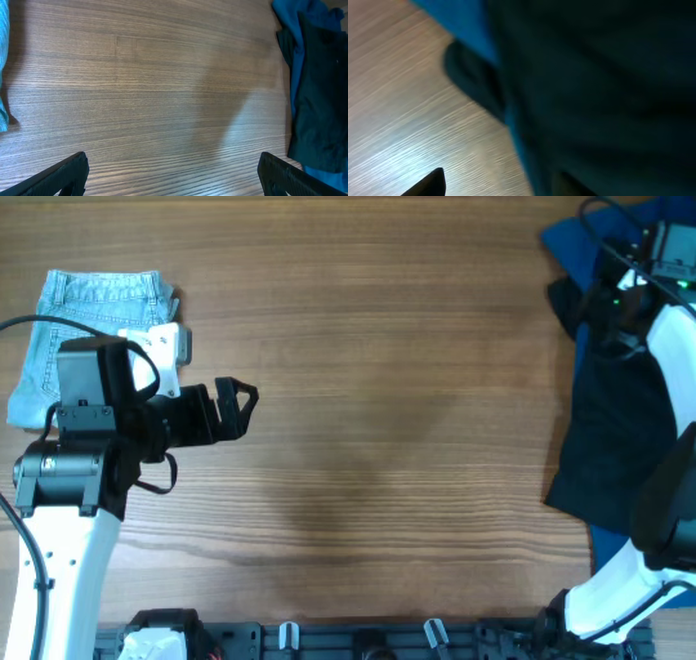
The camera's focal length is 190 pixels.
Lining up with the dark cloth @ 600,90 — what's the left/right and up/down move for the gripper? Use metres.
right: 0.076 m and up: 0.020 m

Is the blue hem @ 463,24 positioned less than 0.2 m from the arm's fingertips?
yes

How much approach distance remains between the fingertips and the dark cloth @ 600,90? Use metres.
approx. 0.072 m

